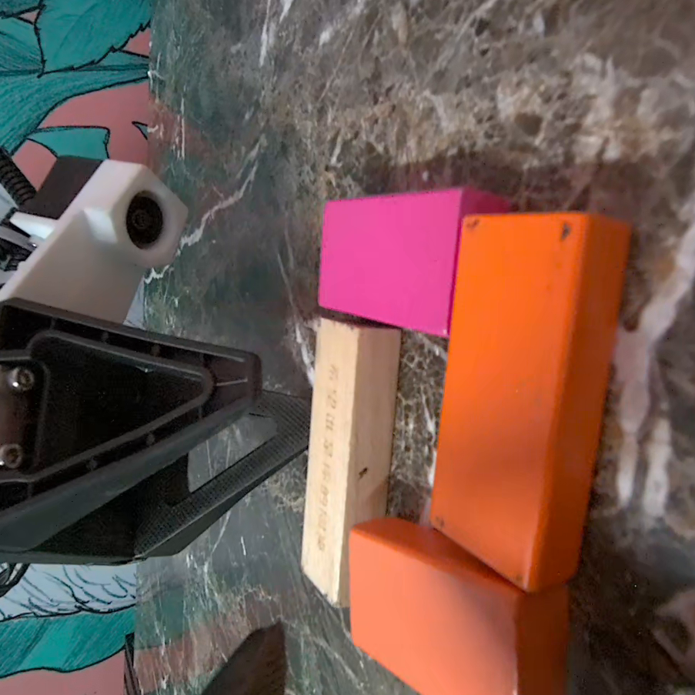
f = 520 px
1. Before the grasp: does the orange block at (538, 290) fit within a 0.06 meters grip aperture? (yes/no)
yes
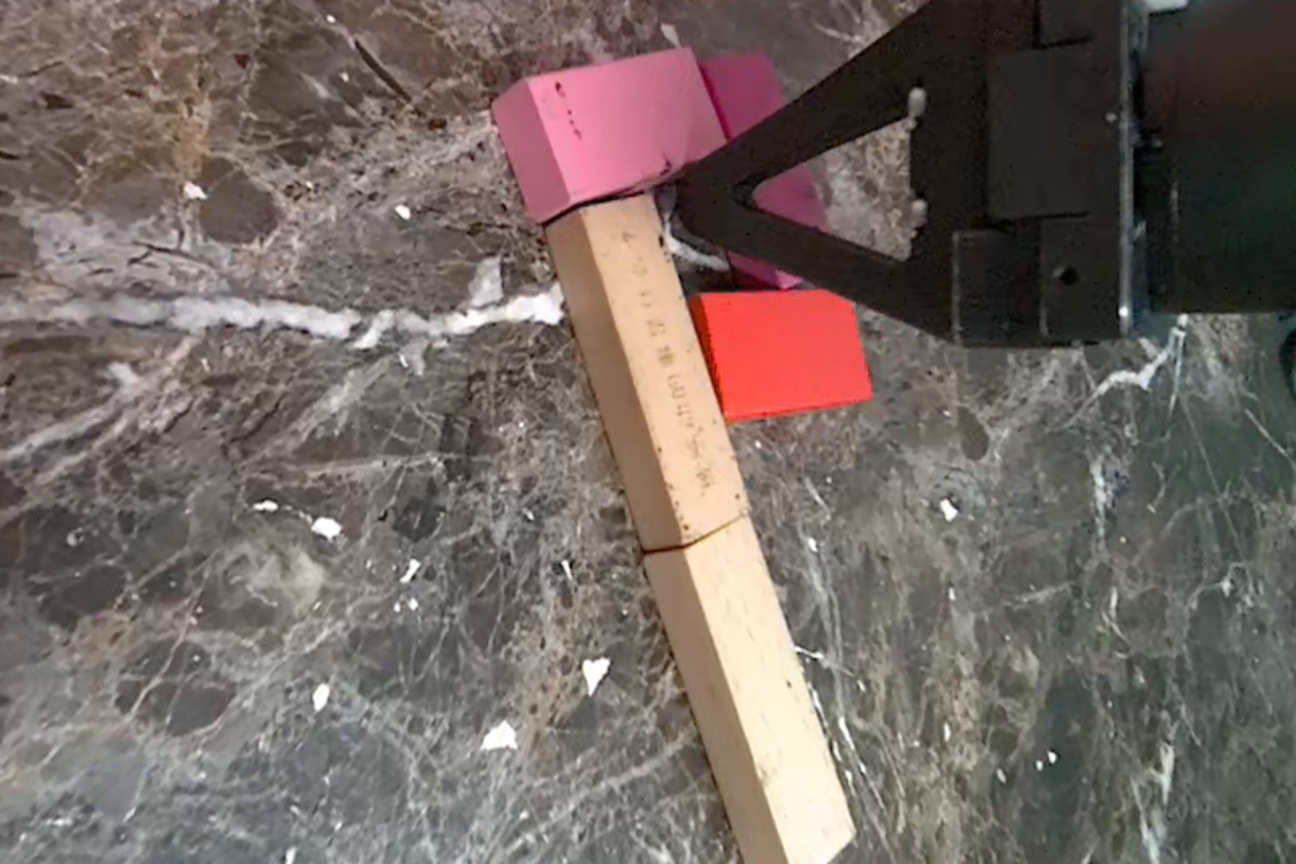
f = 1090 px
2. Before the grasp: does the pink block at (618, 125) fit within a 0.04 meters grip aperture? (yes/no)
yes
